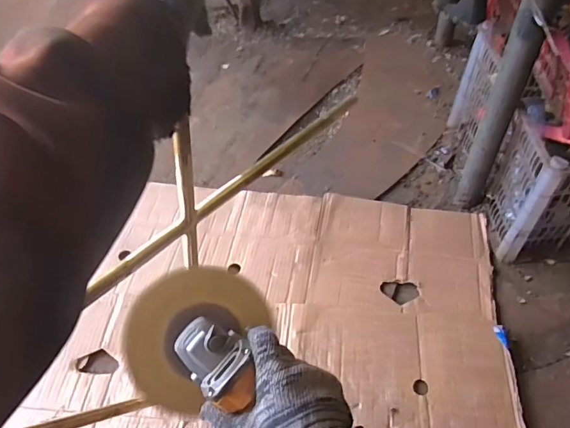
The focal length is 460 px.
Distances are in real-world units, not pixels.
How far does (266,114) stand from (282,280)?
1.465ft

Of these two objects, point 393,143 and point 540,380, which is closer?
point 540,380

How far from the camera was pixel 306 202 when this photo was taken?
939mm

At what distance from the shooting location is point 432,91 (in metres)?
1.105

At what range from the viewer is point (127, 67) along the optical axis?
0.252 metres

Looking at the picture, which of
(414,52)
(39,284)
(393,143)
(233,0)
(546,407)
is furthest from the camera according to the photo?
(233,0)

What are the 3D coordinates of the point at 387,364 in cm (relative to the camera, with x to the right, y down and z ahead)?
(16.4, 24.1, 70.8)

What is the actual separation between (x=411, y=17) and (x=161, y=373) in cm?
119.5

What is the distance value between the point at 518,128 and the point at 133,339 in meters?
0.665

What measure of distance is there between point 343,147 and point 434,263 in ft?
1.188

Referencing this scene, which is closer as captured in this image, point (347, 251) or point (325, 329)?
point (325, 329)

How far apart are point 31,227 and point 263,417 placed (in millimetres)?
286

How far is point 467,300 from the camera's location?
0.782 meters

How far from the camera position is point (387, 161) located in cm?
100.4

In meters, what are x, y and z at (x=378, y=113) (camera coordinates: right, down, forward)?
(0.224, -0.237, 1.100)

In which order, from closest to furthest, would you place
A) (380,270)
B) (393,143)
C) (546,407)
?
(546,407)
(380,270)
(393,143)

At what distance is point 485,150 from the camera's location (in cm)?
79.7

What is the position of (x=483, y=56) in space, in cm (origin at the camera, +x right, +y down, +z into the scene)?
(37.6, -29.6, 87.2)

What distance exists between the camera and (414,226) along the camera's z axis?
0.883 meters

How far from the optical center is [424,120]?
3.476ft

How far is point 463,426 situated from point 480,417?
30 millimetres

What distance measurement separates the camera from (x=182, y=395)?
1.627 ft

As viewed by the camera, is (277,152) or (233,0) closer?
(277,152)
